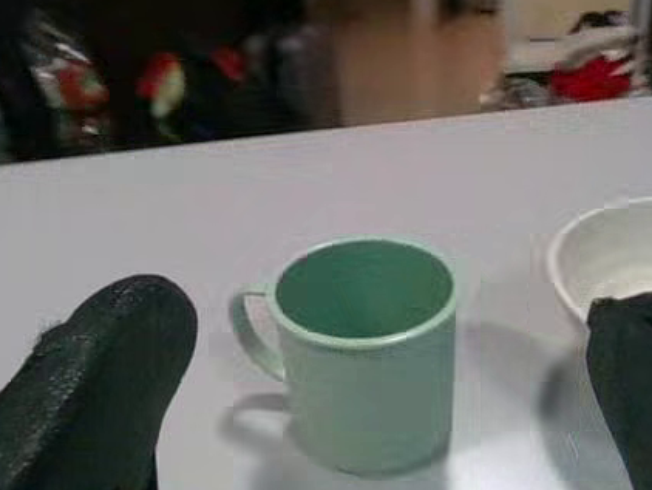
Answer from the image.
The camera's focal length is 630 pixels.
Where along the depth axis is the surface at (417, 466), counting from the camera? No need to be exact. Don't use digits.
Two hundred eighty-seven millimetres
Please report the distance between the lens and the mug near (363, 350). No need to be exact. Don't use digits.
Two hundred forty-one millimetres
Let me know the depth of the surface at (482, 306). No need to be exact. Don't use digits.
Three hundred seventy-six millimetres
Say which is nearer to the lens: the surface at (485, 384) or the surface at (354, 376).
The surface at (354, 376)
